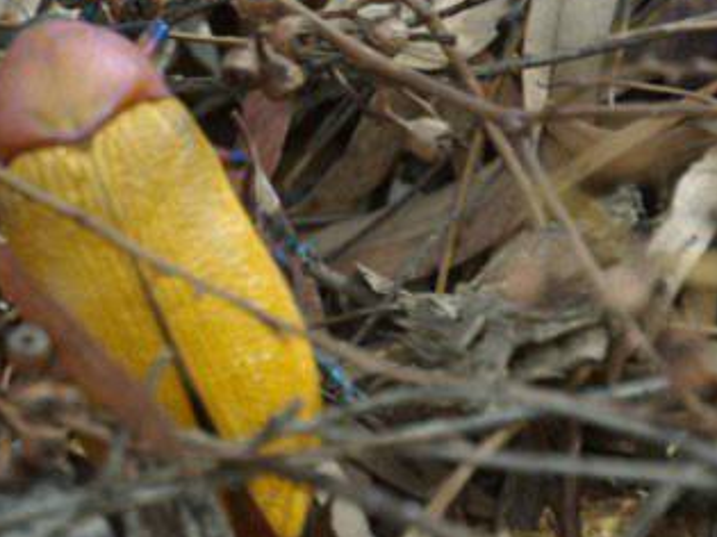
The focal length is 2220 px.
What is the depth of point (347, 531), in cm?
19.9
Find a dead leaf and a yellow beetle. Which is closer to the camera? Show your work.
Dead leaf: at (547, 1), depth ≈ 23.3 cm
Yellow beetle: at (167, 212), depth ≈ 19.5 cm
Compare the depths: 19.5 < 23.3
Answer: yellow beetle
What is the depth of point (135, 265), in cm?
19.3
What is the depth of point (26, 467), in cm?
18.2
